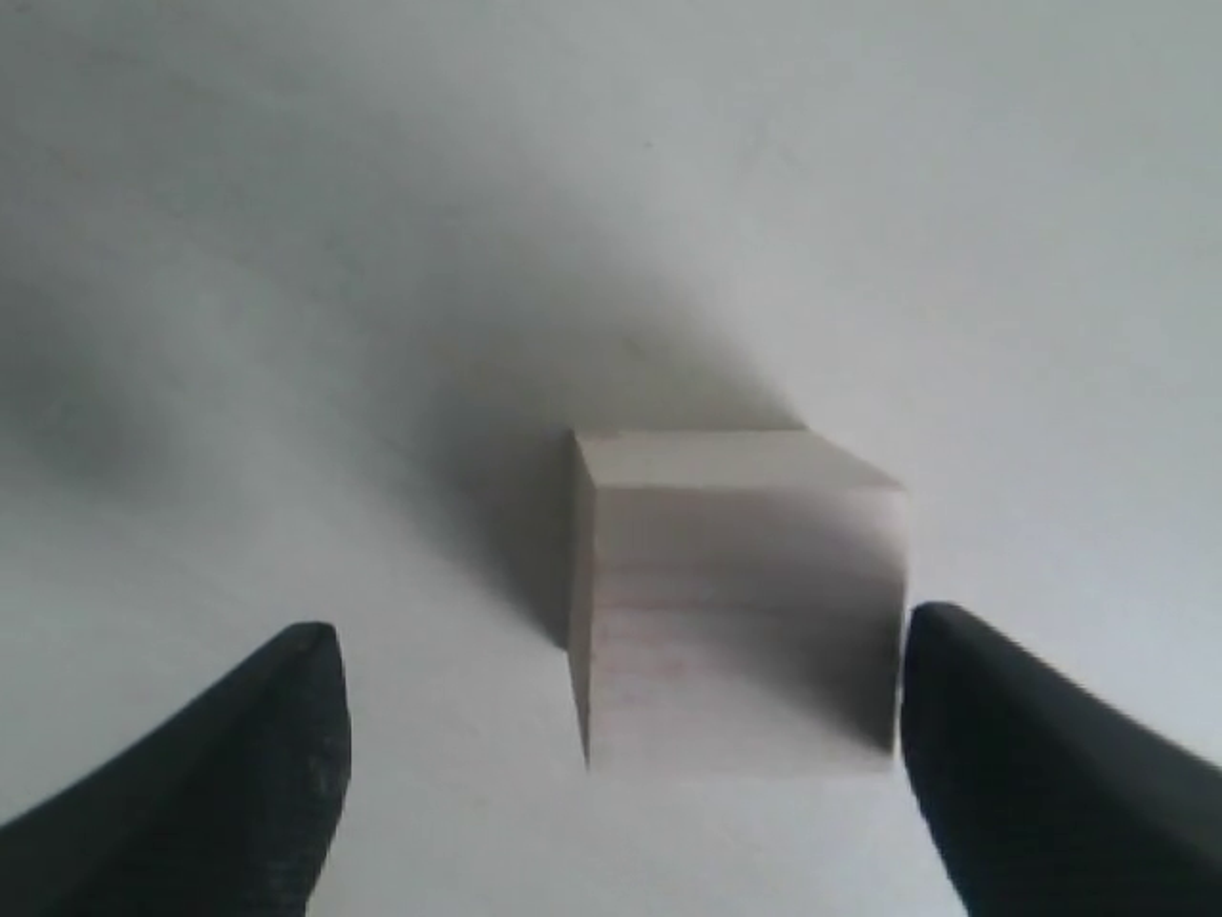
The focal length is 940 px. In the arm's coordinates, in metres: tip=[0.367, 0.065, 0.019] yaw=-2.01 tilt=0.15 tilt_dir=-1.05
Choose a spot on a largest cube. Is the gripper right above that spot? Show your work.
Largest cube: at (736, 625)
Where the gripper would land: (620, 686)
Offset right in the image ≈ 0.013 m
Offset up in the image ≈ 0.010 m
Image right, in the arm's axes = (cos(yaw), sin(yaw)) = (cos(-2.01), sin(-2.01)) = (-0.425, -0.905)
Image up, in the arm's axes = (-sin(yaw), cos(yaw)) = (0.905, -0.425)
Move = offset right · image right + offset up · image up = 0.013 · (-0.425, -0.905) + 0.010 · (0.905, -0.425) = (0.004, -0.016) m
New position = tip + move = (0.367, 0.065) + (0.004, -0.016) = (0.371, 0.049) m
Distance to move = √(0.004² + (-0.016)²) = 0.016 m
Lined up (within 0.02 m)? 0.016 < 0.02, so yes
